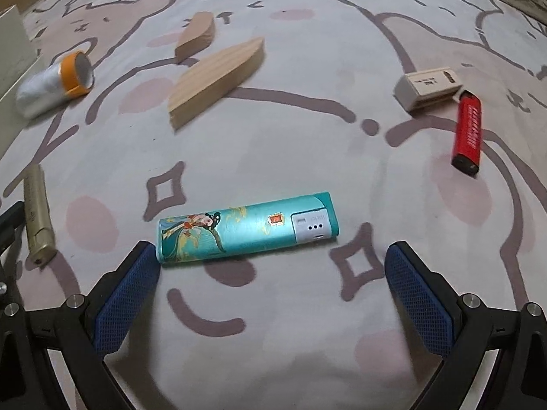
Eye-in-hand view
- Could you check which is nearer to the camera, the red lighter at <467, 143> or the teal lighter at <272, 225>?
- the teal lighter
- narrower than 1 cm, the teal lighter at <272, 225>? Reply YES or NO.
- NO
